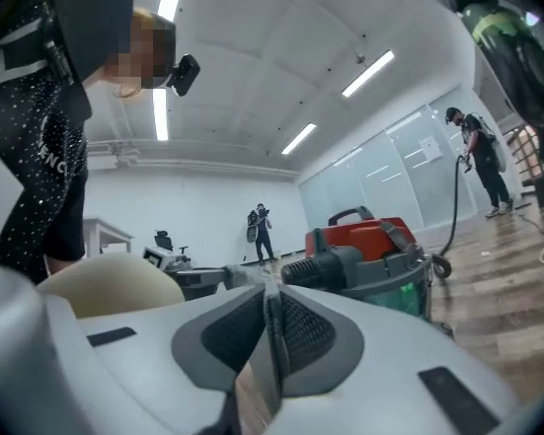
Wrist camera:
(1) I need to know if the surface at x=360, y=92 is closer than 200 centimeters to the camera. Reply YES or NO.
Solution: NO
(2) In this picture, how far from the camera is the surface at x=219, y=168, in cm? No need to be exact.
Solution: about 412 centimeters
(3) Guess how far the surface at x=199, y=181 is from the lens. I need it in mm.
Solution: about 4150 millimeters
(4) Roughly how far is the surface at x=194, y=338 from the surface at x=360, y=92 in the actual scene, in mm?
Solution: about 4942 millimeters
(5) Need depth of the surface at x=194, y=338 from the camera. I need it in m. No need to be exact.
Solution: about 0.06 meters
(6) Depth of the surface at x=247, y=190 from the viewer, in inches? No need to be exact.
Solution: about 190 inches
